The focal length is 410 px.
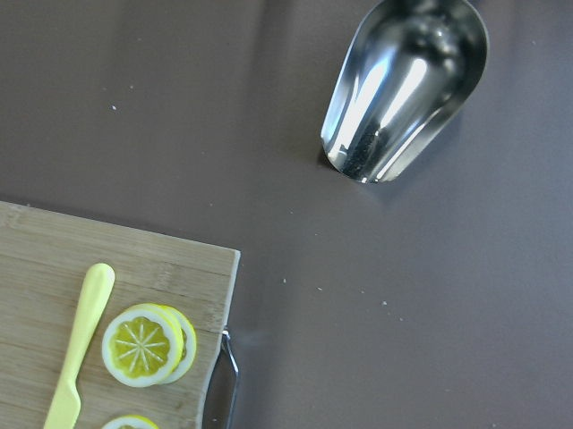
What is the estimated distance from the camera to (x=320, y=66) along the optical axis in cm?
34.1

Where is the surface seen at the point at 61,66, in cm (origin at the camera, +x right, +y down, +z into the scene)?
(-19.7, -12.8, 35.9)

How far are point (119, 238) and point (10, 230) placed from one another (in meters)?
0.092

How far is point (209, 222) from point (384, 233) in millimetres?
142

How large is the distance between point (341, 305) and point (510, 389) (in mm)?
141

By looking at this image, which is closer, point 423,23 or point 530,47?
point 423,23

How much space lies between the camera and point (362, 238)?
0.329 meters

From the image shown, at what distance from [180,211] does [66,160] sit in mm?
110

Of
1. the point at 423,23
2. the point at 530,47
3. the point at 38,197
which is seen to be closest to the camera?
the point at 423,23

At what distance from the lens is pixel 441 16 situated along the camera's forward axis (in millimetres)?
300

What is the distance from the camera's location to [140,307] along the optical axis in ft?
0.963

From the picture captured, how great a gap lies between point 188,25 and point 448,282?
0.301m

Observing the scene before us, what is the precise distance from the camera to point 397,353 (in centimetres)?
32.1

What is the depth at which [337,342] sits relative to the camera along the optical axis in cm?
32.4

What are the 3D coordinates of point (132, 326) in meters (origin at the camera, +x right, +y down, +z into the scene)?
(-0.109, 0.080, 0.291)

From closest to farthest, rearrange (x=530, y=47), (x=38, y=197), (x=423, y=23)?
(x=423, y=23) < (x=530, y=47) < (x=38, y=197)

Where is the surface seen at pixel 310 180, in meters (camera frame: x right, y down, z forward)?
(0.018, -0.026, 0.335)

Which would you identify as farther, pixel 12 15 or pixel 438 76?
pixel 12 15

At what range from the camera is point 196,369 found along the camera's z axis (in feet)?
0.996

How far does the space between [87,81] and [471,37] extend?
312mm

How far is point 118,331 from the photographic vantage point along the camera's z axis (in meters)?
0.290

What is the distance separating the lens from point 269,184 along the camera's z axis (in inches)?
13.28

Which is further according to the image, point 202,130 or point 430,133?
point 202,130
